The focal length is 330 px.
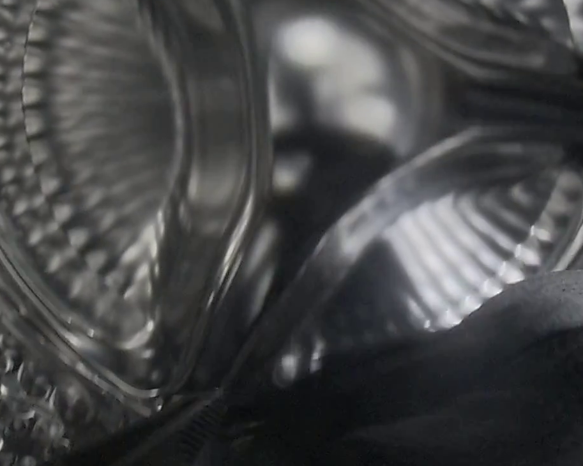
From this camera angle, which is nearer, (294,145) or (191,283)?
(294,145)

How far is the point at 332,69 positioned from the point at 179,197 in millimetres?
99

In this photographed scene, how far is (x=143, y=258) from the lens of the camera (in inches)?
7.45

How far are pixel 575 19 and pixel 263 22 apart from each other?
20.0 centimetres

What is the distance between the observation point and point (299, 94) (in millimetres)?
141

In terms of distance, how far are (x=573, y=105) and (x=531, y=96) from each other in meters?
0.04

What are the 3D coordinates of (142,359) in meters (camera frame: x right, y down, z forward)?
(-0.103, 0.085, 0.215)

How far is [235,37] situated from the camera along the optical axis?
134 mm

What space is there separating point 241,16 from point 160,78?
49mm

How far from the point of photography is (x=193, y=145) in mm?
161

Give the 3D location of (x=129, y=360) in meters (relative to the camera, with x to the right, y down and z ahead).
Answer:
(-0.112, 0.086, 0.213)

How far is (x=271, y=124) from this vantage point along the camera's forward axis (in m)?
0.15

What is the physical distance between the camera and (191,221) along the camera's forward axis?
17.8cm

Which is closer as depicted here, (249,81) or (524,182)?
(249,81)

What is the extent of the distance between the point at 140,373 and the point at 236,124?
7.05 inches

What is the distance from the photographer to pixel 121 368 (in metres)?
0.21

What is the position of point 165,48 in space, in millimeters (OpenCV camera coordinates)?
(-61, -83, 140)

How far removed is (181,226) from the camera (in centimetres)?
18.1

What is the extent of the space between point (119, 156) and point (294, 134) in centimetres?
8.9

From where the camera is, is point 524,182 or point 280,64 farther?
point 524,182

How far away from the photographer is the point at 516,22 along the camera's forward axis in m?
0.14
